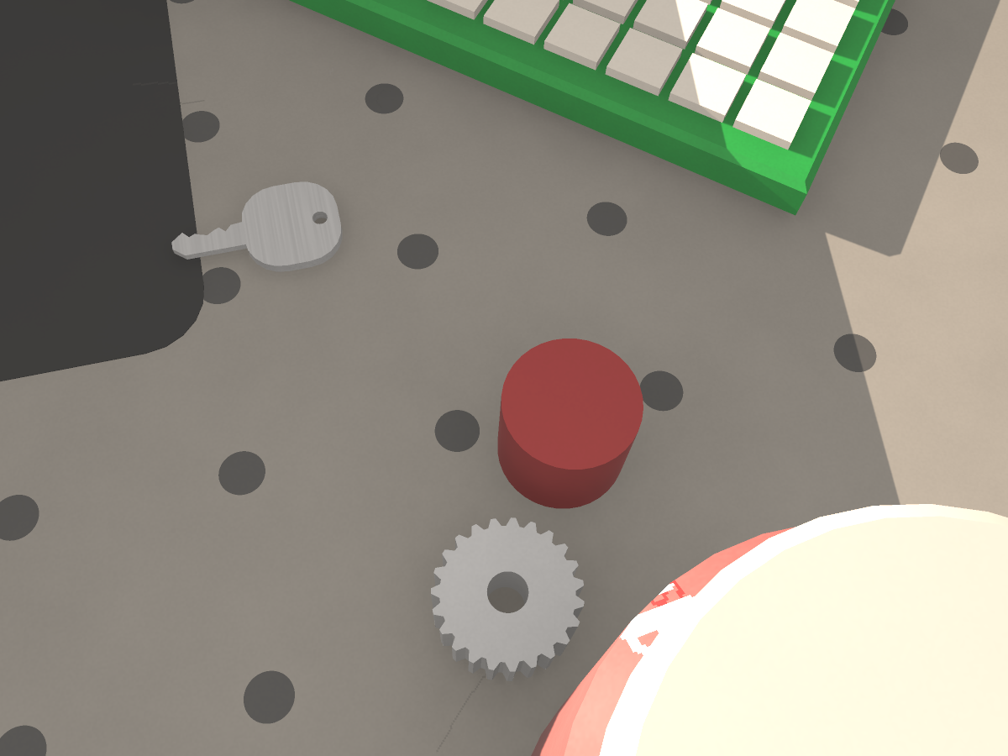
Checking: how far is the spot at (520,549) from my camera right now, in centimetres? Answer: around 21.3 cm
Depth check: is the cap at pixel (567,422) in front of the key at pixel (276,229) from the camera's point of view? Answer: yes
Under 14 cm from the camera, the gear at pixel (518,571)? Answer: no
How far is it from the key at pixel (276,229) over to the gear at pixel (518,571), in centimetres? Answer: around 11.3 cm
In this picture, how far from the camera is the spot at (619,539), in centimetres? Answer: around 23.1 cm
